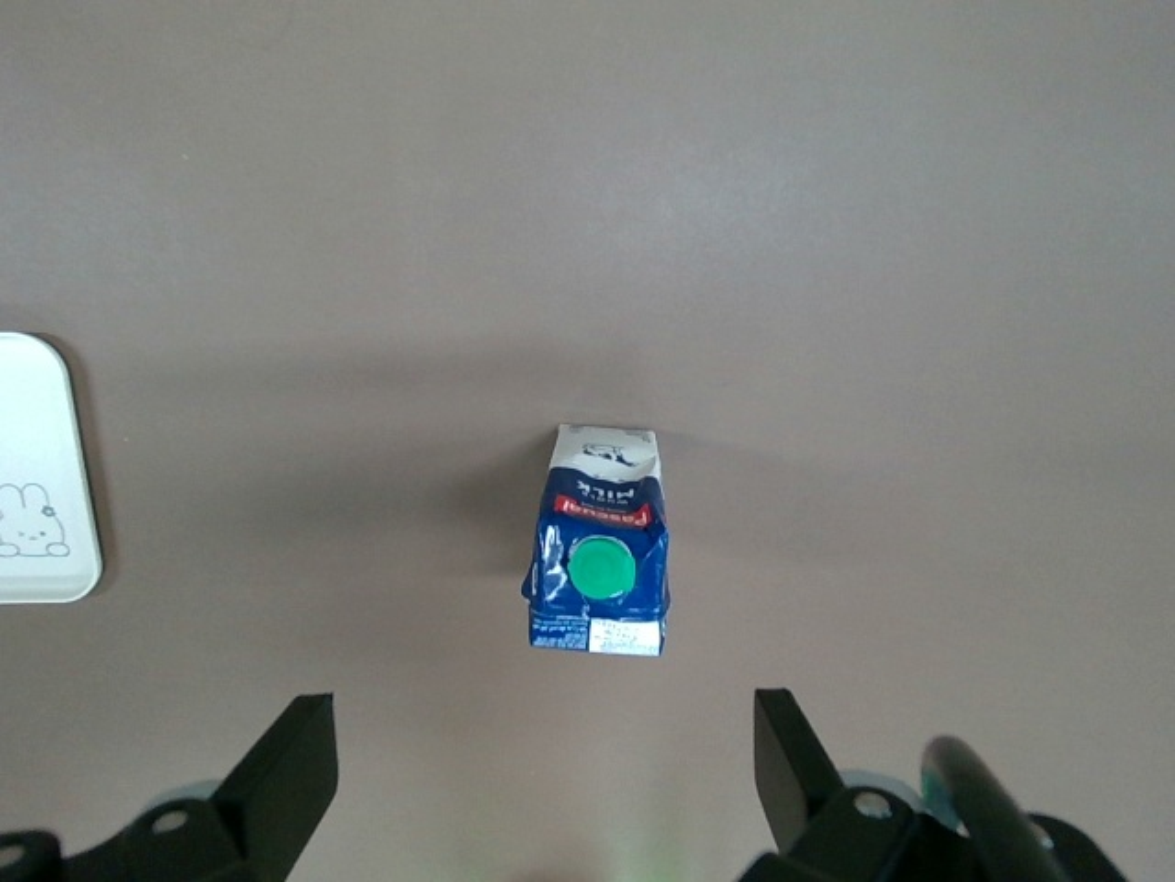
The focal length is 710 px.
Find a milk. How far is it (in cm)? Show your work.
Location: (599, 566)
Edges: (534, 536), (666, 544)
Span in pixels = √((666 − 534)² + (544 − 536)²) = 132 px
Real span ≈ 7.1 cm
Distance = focal length × real span / span in pixels = 710 × 7.1 / 132 = 38.2 cm
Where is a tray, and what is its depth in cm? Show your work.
Location: (41, 478)
Edges: (52, 346), (52, 603)
Span in pixels = 603 − 346 = 257 px
Real span ≈ 21.3 cm
Distance = focal length × real span / span in pixels = 710 × 21.3 / 257 = 58.8 cm
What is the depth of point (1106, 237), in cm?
52.2
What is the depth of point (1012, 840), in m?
0.094
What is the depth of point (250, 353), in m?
0.543
